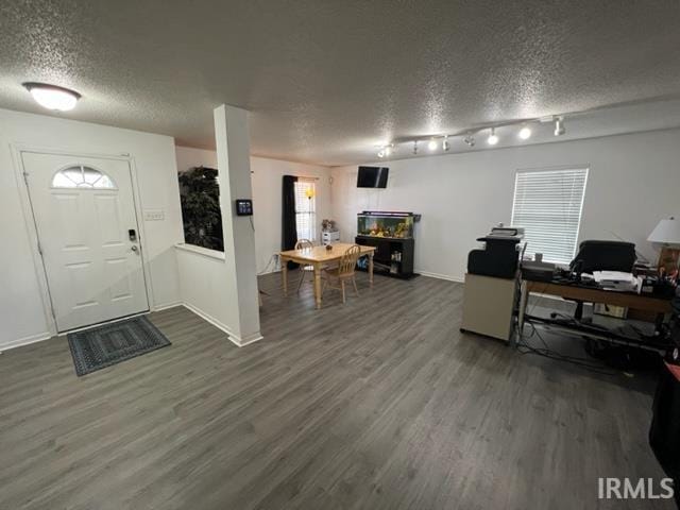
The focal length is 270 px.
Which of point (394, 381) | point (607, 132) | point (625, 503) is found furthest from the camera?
point (607, 132)

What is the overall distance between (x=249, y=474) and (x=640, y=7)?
300 cm

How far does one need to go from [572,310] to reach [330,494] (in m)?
4.07

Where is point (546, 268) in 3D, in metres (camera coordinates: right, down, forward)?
(2.09, 0.13, 2.71)

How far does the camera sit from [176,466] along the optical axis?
153 centimetres

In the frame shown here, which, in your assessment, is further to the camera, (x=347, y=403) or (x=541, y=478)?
(x=347, y=403)

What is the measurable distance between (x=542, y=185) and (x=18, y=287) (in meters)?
6.74

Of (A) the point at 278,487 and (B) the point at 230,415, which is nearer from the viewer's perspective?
(A) the point at 278,487

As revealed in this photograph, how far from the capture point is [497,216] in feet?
14.9

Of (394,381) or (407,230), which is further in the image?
(407,230)

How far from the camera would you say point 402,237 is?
17.9 feet

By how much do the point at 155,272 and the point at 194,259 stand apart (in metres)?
0.76

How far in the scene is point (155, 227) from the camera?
3.62 m

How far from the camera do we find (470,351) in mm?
2715

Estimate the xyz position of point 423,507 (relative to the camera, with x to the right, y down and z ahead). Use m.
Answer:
(0.41, 1.24, 1.31)

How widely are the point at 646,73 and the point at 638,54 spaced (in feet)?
1.27

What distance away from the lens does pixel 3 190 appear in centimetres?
261

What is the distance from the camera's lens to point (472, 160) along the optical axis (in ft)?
15.3

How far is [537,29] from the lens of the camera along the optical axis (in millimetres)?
1361

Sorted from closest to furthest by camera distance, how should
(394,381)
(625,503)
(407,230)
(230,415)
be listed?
(625,503)
(230,415)
(394,381)
(407,230)

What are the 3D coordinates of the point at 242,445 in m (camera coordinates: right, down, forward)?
(-0.60, 1.19, 1.66)

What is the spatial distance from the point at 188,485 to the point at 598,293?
343 cm

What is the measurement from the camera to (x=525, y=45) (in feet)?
4.93
